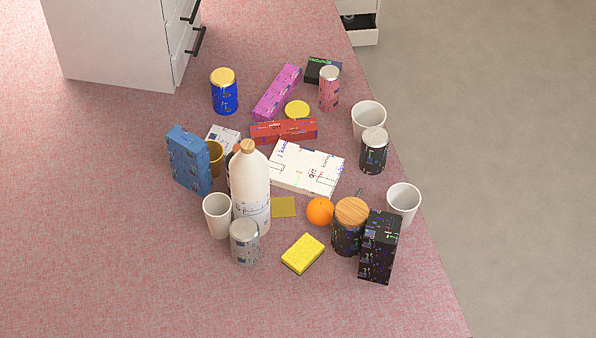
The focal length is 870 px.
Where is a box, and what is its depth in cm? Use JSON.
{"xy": [379, 246], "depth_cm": 185.4}
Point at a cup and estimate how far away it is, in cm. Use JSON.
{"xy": [403, 201], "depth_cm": 206.9}
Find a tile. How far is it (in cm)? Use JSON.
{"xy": [282, 207], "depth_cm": 209.7}
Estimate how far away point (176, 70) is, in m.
2.247
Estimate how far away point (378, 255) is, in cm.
188.4
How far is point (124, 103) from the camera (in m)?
2.281
